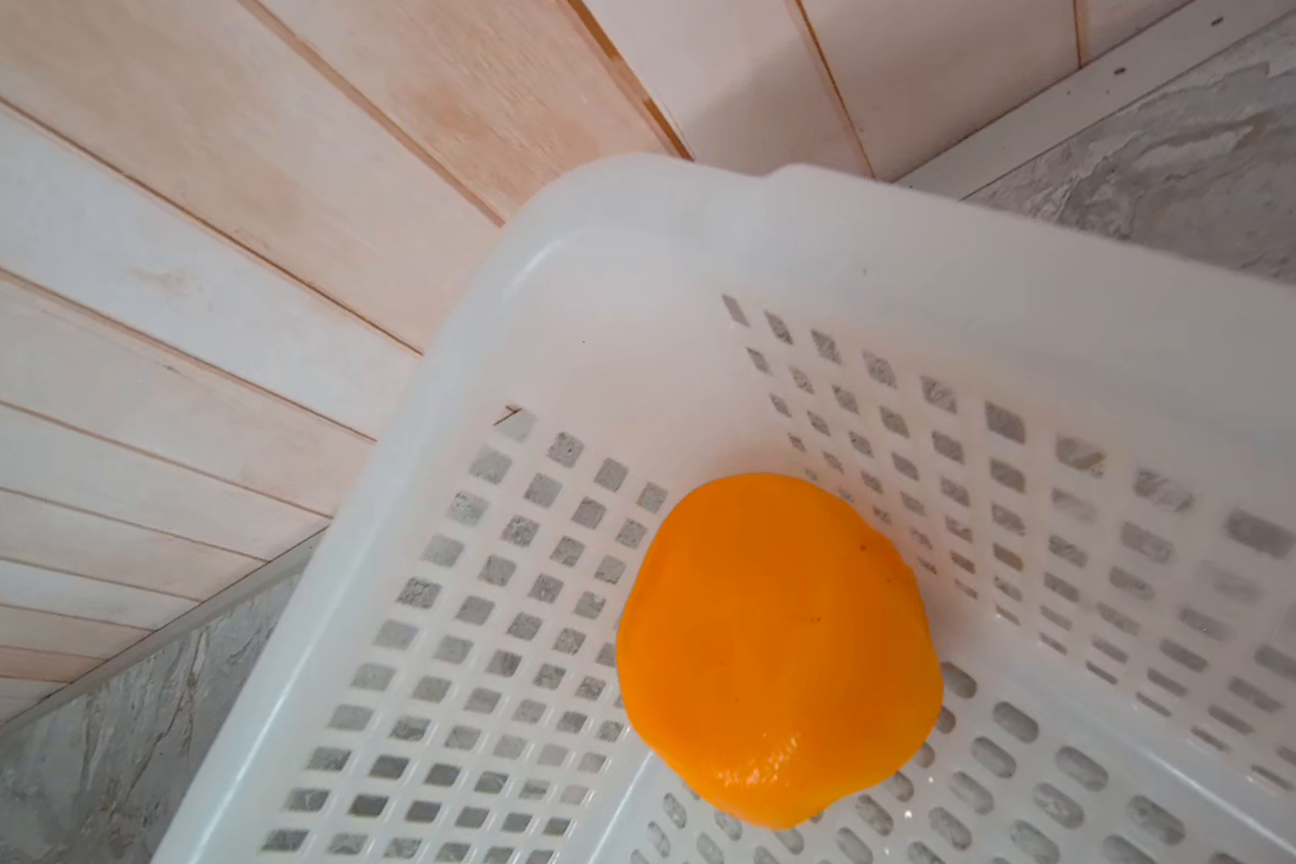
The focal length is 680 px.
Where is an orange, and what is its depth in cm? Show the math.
Position in the image: (778, 655)
Edge pixels: (657, 531), (896, 770)
Size in pixels = √((896 - 657)² + (770 - 531)²) = 338 px
Actual size ≈ 7.2 cm
Depth = focal length × actual size / size in pixels = 680 × 7.2 / 338 = 14.5 cm
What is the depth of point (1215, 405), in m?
0.074
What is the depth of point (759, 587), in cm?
14.2
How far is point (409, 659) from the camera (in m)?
0.154
